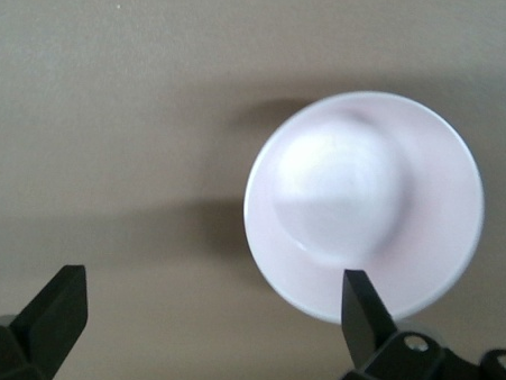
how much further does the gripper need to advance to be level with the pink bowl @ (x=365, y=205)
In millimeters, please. approximately 93 millimeters
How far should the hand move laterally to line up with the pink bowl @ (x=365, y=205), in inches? right by 3.2 inches
